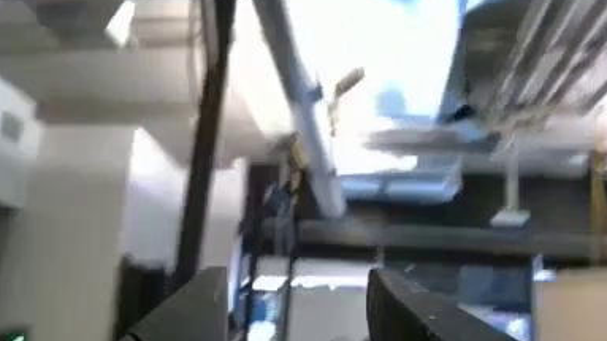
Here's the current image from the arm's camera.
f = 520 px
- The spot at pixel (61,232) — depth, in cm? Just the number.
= 431.8
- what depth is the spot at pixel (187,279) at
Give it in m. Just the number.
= 0.827
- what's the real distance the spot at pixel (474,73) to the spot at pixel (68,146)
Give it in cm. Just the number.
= 347.6
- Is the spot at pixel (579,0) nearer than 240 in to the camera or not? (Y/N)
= Y.
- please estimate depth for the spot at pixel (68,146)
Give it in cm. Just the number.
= 461.6
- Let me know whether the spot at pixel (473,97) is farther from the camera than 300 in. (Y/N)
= N.
